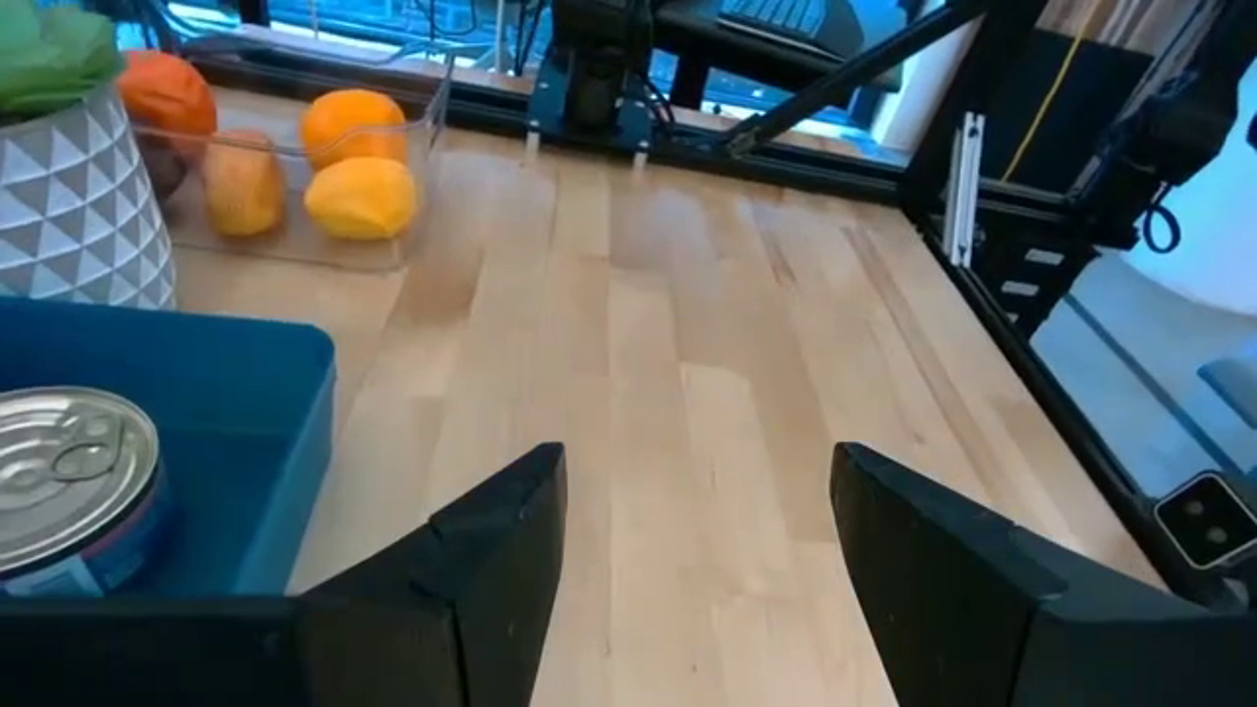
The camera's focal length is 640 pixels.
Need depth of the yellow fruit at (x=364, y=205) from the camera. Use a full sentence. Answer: The range from the camera to the yellow fruit at (x=364, y=205) is 42.7 cm.
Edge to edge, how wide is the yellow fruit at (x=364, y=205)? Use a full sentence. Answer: To fit around the yellow fruit at (x=364, y=205), the fingers should spread 7.4 cm.
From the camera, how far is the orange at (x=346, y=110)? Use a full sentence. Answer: Judging by eye, the orange at (x=346, y=110) is 45.6 cm from the camera.
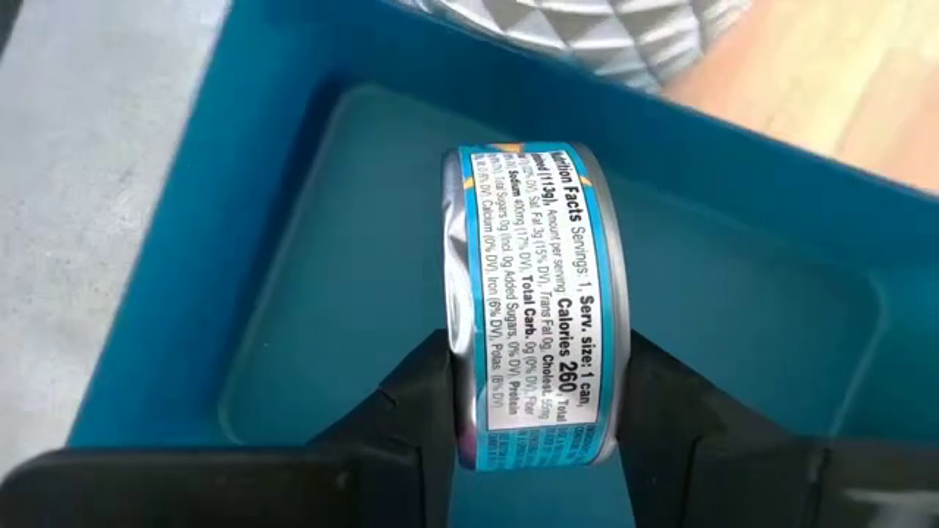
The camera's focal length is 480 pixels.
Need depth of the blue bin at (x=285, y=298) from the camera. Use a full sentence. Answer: The range from the camera to the blue bin at (x=285, y=298) is 21.4 cm.
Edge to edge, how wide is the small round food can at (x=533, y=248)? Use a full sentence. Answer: To fit around the small round food can at (x=533, y=248), the fingers should spread 3.3 cm.
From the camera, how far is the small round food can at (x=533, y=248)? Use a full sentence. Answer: Judging by eye, the small round food can at (x=533, y=248) is 8.8 cm from the camera.
